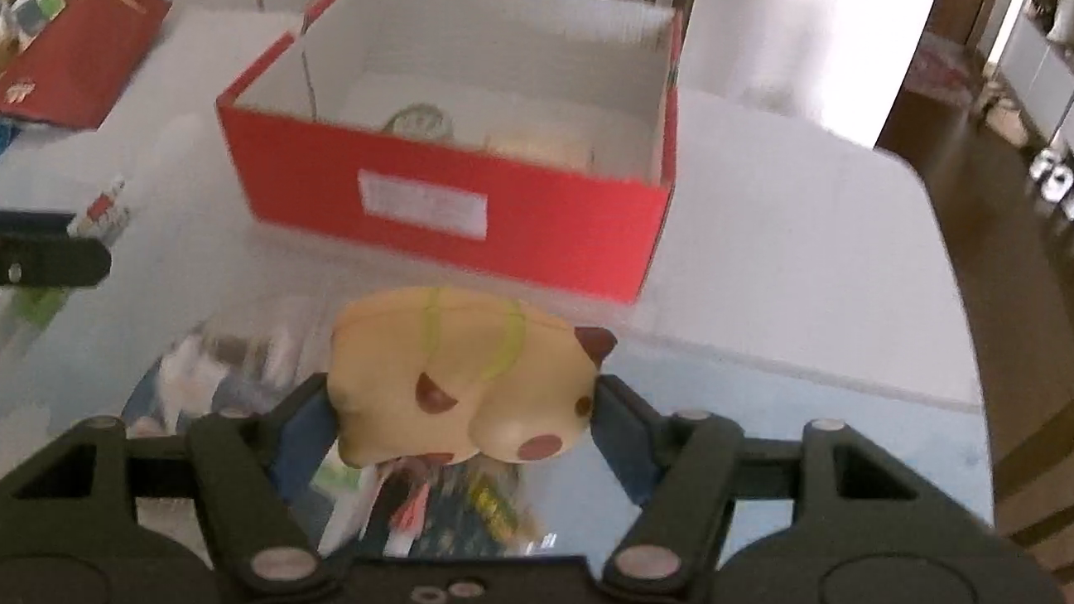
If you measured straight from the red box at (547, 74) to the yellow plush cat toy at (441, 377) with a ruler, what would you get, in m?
The distance is about 0.422 m.
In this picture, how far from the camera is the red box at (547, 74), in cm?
Depth: 50.9 cm.
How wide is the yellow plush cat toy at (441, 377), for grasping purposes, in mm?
Around 37 mm, I'd say.
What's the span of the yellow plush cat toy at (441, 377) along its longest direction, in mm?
It's about 60 mm long.
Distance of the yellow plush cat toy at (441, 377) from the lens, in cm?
I'd estimate 12.9 cm.
